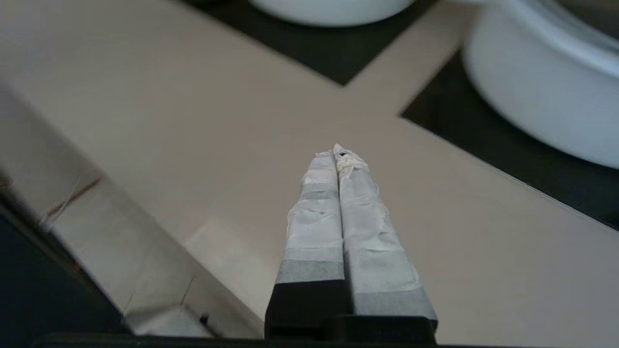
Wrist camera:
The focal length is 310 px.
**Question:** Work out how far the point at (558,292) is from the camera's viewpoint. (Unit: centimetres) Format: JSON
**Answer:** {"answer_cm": 26.7}

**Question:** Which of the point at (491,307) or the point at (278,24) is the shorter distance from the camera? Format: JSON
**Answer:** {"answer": "point at (491,307)"}

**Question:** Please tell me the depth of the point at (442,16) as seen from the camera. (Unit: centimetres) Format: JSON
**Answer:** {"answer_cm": 49.7}

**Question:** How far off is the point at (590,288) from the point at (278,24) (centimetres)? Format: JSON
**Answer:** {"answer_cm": 49.8}

